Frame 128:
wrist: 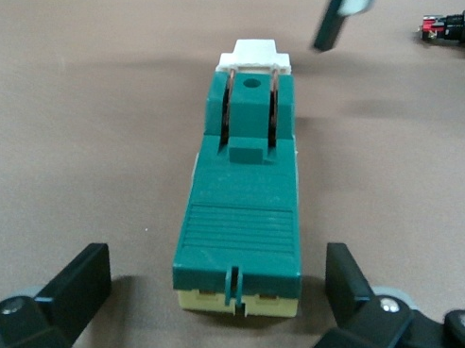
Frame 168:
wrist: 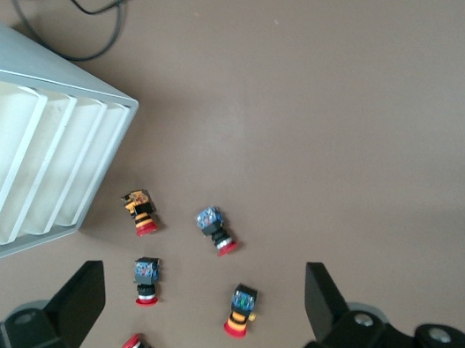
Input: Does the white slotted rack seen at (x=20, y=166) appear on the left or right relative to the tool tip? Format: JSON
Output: {"value": "left"}
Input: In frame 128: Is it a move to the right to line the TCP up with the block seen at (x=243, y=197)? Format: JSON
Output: {"value": true}
